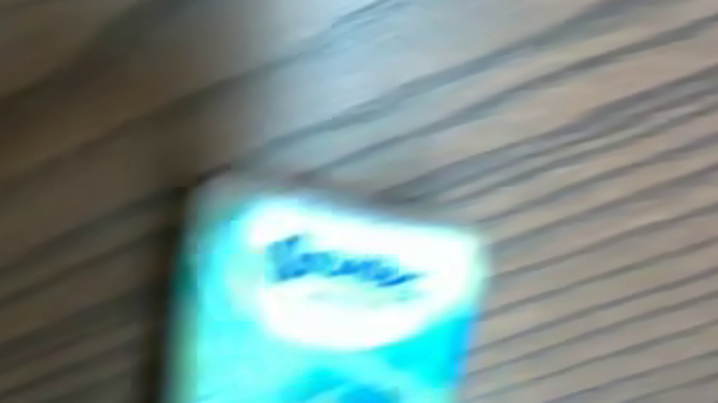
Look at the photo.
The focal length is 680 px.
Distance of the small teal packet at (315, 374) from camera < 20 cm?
Yes.
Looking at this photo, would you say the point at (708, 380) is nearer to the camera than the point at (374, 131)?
No.
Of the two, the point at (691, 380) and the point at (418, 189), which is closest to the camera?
The point at (418, 189).
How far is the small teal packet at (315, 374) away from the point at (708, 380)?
10.6 cm.
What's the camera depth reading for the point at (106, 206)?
13.6 cm.
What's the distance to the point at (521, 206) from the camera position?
15.5 cm.
